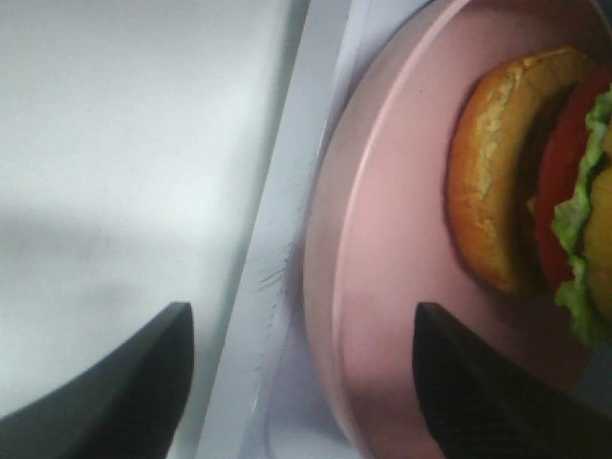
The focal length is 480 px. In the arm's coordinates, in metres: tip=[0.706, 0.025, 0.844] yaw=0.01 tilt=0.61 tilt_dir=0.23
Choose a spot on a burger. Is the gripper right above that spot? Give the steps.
Burger: at (496, 163)
Spot straight below the gripper: (173, 241)
Offset right in the picture ≈ 0.113 m
Offset up in the picture ≈ 0.033 m
Picture right, in the arm's axes = (cos(yaw), sin(yaw)) = (cos(0.01), sin(0.01)) = (1.000, 0.010)
Picture up, in the arm's axes = (-sin(yaw), cos(yaw)) = (-0.010, 1.000)
Move = offset right × picture right + offset up × picture up = 0.113 × (1.000, 0.010) + 0.033 × (-0.010, 1.000) = (0.113, 0.034) m
New position = tip + move = (0.706, 0.025) + (0.113, 0.034) = (0.819, 0.059) m
Distance to move = √(0.113² + 0.034²) = 0.118 m
Lined up (within 0.02 m)? 0.118 ≥ 0.02, so no
